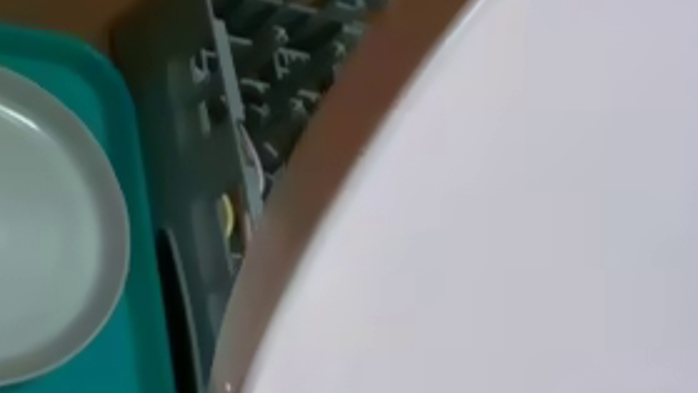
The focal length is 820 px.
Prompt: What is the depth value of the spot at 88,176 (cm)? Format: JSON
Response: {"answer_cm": 47.7}

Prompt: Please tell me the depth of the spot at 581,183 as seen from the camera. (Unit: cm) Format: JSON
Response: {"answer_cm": 11.4}

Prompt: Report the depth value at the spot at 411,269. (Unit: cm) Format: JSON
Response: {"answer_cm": 10.1}

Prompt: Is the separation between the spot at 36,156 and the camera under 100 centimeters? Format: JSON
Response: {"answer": true}

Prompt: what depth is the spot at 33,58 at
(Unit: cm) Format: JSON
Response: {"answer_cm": 48.7}

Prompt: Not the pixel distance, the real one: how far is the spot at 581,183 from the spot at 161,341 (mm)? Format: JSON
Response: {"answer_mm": 390}

